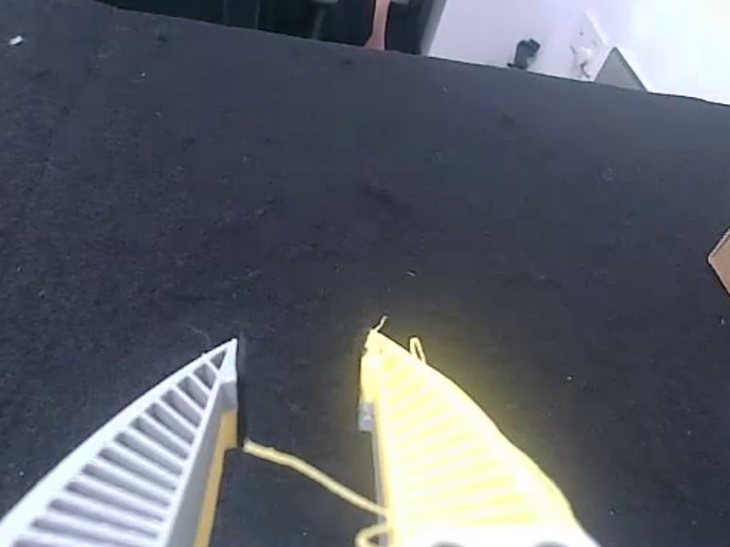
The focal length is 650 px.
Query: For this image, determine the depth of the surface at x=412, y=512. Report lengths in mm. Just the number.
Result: 89
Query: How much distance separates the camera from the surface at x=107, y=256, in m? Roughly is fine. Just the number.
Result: 0.26
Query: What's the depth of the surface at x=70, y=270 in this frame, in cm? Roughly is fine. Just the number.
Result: 25
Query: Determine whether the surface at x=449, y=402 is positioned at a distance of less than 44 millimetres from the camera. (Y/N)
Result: N
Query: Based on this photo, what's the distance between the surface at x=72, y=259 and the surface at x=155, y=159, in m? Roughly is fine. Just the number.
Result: 0.07
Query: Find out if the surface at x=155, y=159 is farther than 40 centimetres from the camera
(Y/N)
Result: N
